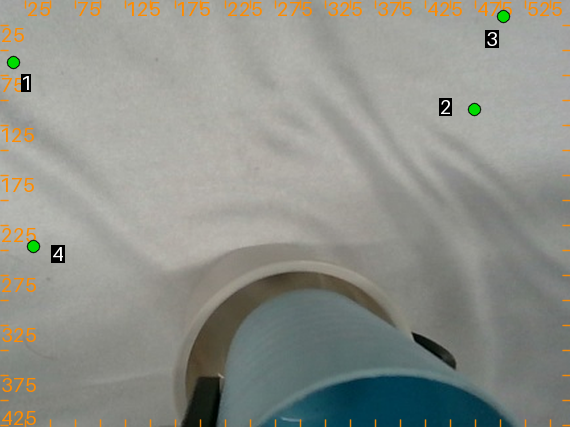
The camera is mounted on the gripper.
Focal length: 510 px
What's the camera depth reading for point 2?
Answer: ~29.1 cm
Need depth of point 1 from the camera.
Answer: ~24.8 cm
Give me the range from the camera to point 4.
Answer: ~25.5 cm
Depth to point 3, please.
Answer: ~29.0 cm
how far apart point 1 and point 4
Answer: ~9.2 cm
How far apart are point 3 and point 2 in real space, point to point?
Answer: ~5.3 cm
